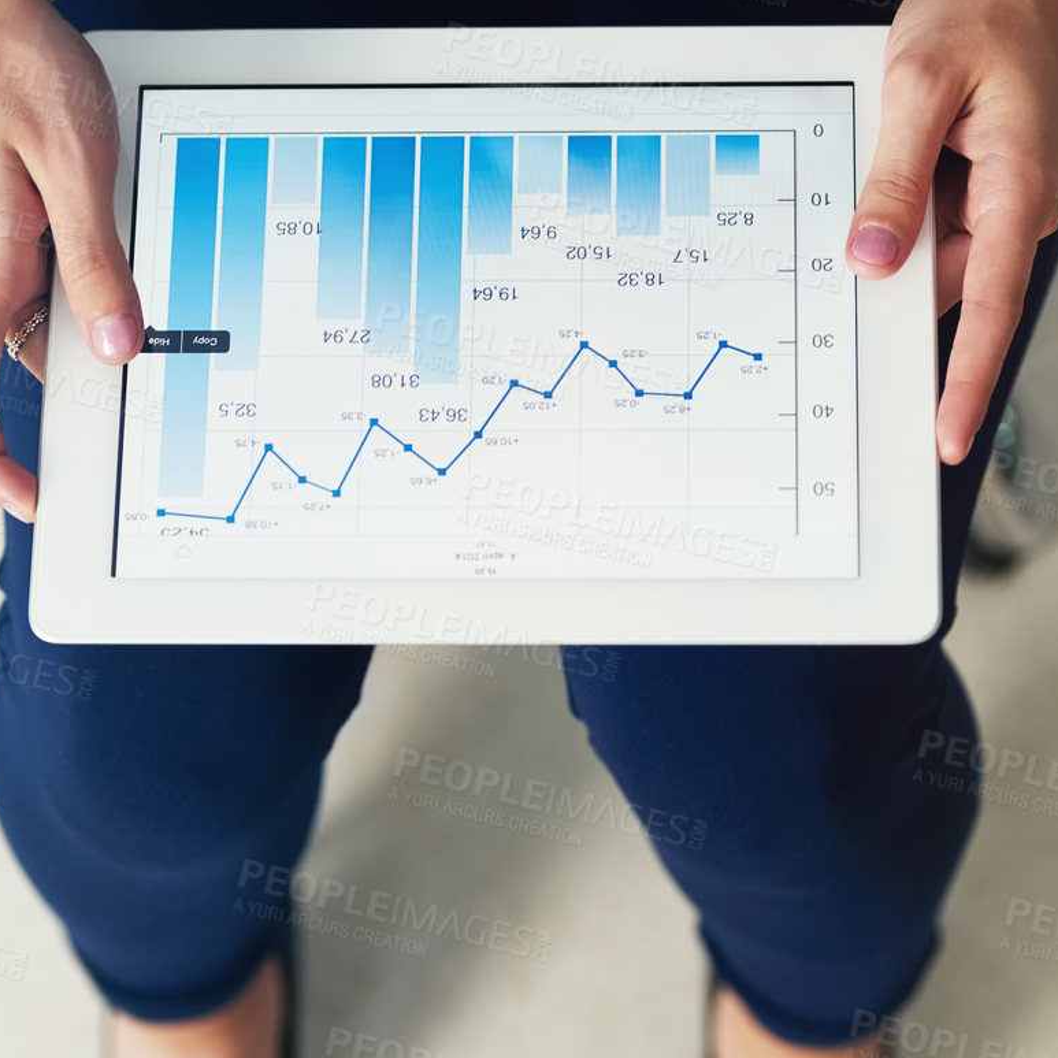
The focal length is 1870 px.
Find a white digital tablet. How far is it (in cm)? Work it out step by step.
Pixel: (493, 346)
Opposite edges: (52, 360), (934, 340)
Span in the image = √((934 - 52)² + (360 - 340)²) = 882 px
Physical span ≈ 24.2 cm
Depth = focal length · physical span / span in the image = 1870 · 24.2 / 882 = 51.3 cm
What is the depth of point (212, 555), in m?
0.507
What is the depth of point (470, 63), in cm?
52.1
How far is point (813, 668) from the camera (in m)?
0.552
